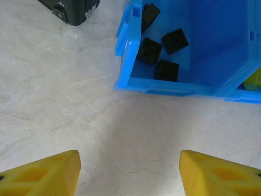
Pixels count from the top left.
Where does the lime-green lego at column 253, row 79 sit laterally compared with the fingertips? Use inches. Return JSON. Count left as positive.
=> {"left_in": -8.8}
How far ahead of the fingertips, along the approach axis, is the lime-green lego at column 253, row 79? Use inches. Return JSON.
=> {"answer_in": 7.9}
